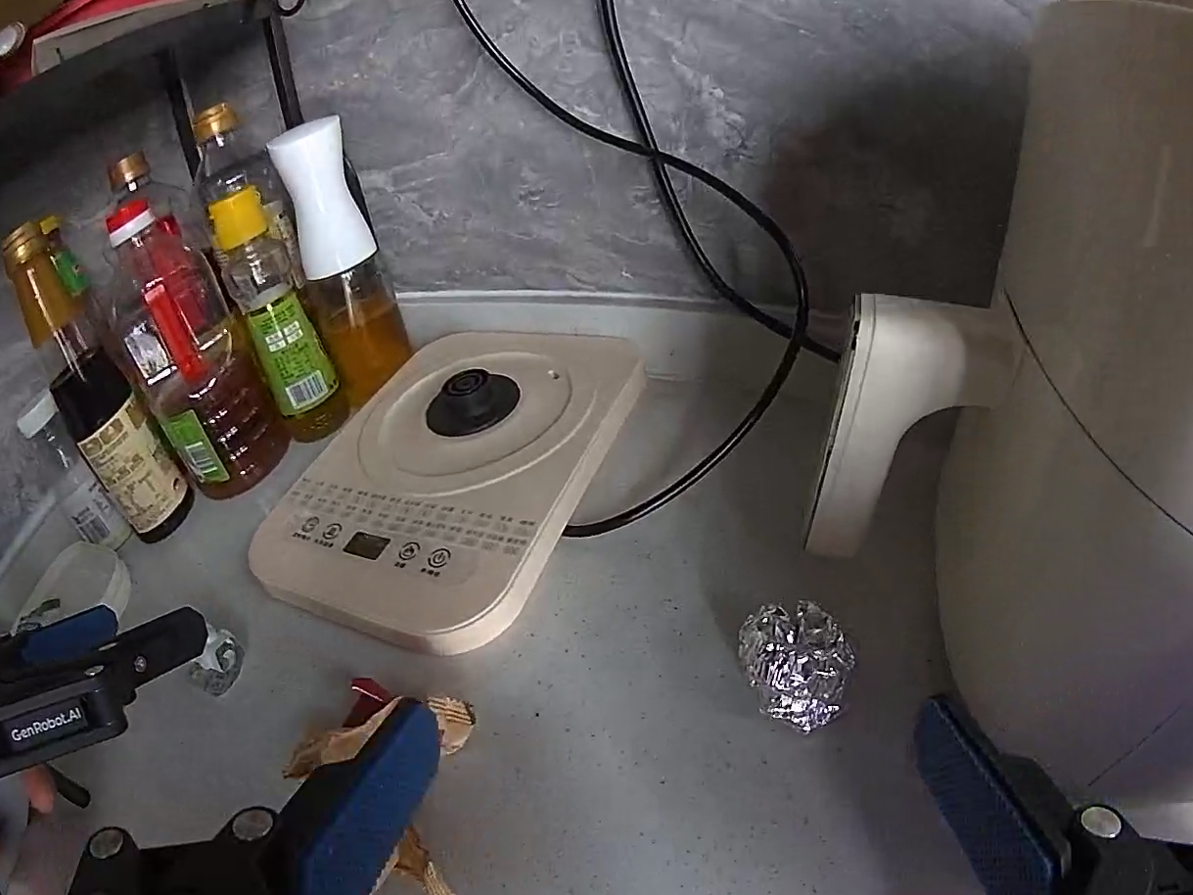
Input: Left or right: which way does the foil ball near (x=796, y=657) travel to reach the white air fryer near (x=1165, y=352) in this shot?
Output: right
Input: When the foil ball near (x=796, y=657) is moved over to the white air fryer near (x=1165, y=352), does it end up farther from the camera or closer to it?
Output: closer
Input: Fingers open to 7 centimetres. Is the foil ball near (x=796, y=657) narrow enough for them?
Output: Yep.
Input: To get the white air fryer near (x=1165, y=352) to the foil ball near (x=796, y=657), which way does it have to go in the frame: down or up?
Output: down
